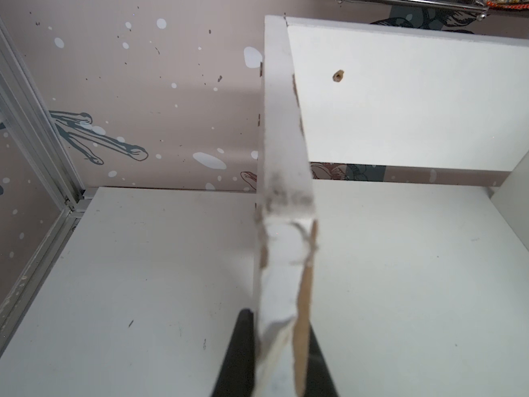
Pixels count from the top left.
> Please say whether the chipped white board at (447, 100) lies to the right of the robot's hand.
yep
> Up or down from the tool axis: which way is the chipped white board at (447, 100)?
up
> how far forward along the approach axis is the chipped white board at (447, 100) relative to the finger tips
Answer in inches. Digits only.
3.8
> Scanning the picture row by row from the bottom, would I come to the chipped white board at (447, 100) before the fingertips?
nope
